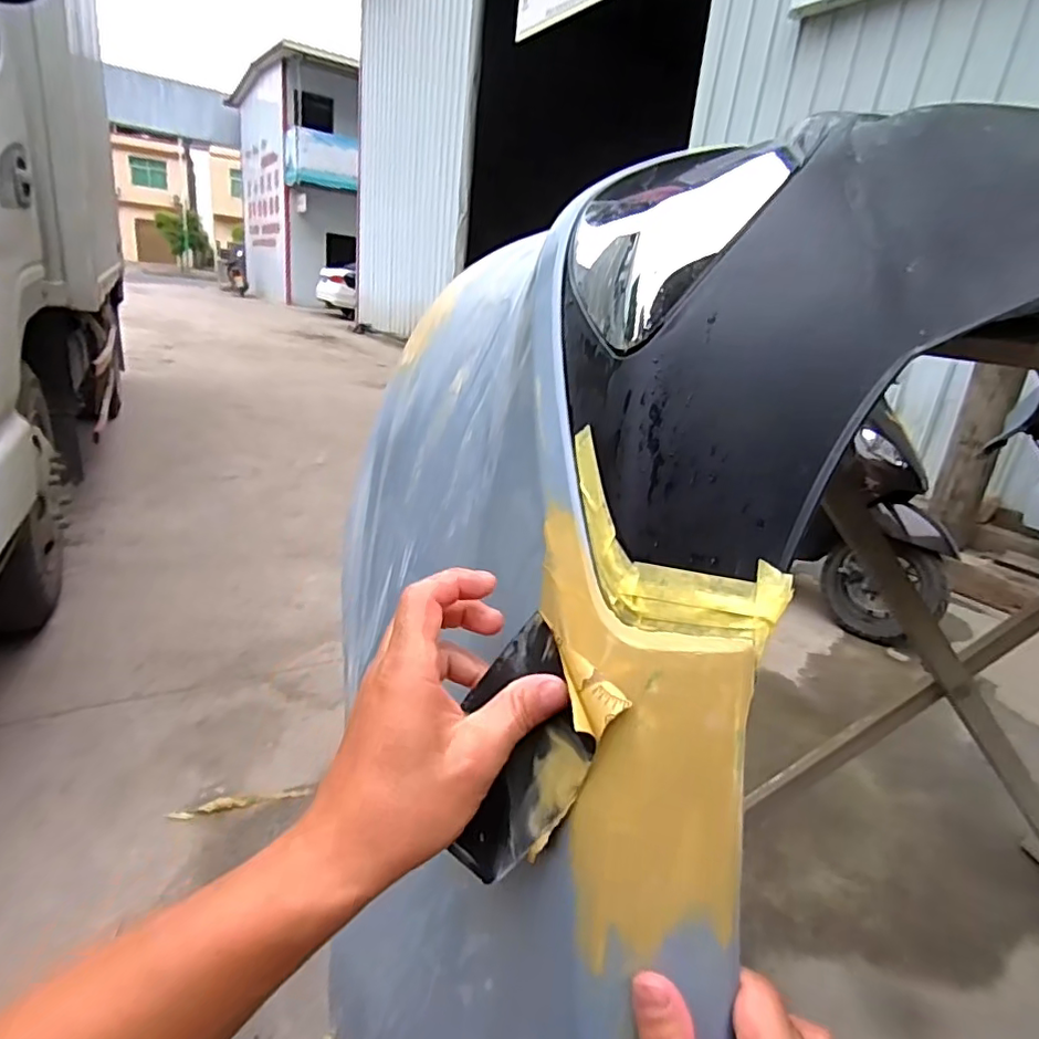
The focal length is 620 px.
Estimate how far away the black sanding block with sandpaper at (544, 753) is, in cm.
29.5
